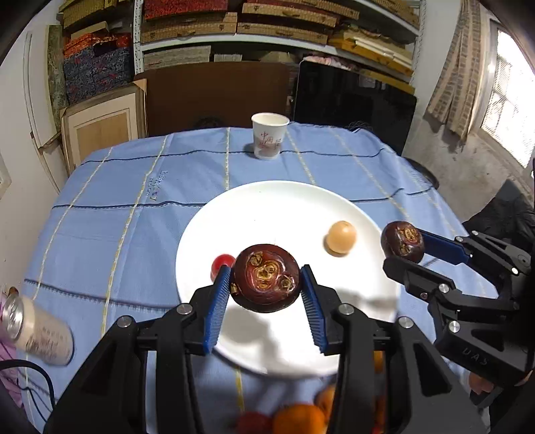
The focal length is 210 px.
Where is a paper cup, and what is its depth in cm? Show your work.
Pixel: (269, 140)
Endpoints: (252, 135), (284, 135)
Size in pixels = 284 - 252 = 32 px
Physical size ≈ 6.1 cm
Distance = focal length · physical size / size in pixels = 210 · 6.1 / 32 = 40.0 cm
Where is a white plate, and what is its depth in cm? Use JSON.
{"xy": [268, 214], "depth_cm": 28.7}
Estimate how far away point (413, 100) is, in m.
1.051
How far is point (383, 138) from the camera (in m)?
1.255
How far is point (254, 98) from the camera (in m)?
1.035
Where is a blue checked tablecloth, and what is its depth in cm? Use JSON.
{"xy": [110, 214], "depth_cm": 26.8}
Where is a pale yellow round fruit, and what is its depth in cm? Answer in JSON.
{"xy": [341, 237], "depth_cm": 23.7}
